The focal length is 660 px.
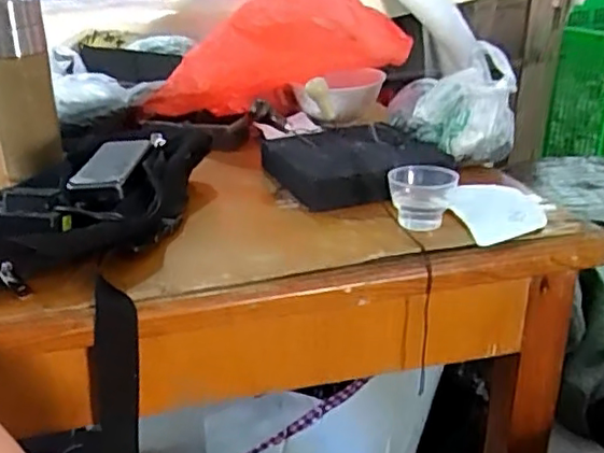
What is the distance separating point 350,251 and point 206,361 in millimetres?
144

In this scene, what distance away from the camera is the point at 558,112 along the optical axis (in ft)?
6.056

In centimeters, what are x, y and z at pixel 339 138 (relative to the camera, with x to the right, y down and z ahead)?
(3.9, -9.5, 72.7)

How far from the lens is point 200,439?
44.39 inches

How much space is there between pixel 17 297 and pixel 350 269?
0.256 metres

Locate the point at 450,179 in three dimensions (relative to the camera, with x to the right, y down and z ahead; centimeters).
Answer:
(12.2, -3.9, 57.5)

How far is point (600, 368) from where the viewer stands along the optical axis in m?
1.185

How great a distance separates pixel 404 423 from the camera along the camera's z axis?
0.994 metres

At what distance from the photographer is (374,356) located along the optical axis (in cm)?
56.8

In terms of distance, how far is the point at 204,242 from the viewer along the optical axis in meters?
0.576

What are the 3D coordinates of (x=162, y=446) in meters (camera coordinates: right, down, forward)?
(-0.240, 0.378, 1.111)

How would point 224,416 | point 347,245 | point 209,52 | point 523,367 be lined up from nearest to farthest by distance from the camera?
point 347,245 < point 523,367 < point 209,52 < point 224,416

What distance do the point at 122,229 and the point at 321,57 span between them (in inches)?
15.18

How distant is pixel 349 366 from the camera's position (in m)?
0.568

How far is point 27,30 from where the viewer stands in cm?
64.9

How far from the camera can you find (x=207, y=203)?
0.648m

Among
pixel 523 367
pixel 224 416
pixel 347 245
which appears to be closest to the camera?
pixel 347 245

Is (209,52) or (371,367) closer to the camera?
(371,367)

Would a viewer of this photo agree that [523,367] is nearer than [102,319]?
No

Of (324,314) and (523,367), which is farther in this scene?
(523,367)

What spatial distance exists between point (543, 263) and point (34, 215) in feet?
1.342

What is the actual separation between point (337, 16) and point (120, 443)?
523mm

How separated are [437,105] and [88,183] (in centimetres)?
35.3
